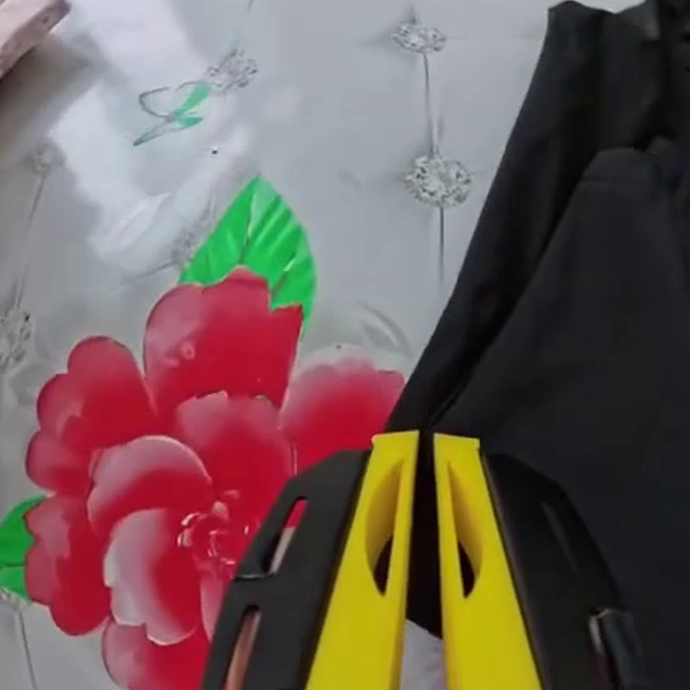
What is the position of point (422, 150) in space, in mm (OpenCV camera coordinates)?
(45, -126, 278)

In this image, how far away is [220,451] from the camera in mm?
226

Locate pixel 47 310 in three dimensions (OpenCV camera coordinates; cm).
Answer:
(-18.2, -2.8, 25.2)

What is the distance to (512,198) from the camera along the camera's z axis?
0.825 feet

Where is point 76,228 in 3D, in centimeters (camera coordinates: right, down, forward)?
(-17.2, -7.9, 26.6)

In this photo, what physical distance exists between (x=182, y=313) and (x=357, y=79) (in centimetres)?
19.7

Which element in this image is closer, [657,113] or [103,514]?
[103,514]

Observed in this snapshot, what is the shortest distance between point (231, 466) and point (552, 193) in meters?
0.243

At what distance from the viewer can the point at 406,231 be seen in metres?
0.260

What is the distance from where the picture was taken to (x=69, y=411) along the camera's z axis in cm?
23.4

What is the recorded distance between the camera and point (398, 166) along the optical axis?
27.4 cm

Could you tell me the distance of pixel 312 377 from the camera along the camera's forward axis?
236 millimetres

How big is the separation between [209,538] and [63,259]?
0.629 ft

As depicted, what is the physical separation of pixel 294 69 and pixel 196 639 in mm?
360

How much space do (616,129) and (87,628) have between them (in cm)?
46.4

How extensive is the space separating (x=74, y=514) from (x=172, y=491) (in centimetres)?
6.3

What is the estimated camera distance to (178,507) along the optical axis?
0.219m

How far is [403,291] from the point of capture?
25.0 centimetres

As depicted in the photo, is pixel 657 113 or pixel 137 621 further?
pixel 657 113

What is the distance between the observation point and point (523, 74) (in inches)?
11.97

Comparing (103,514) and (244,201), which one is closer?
(103,514)
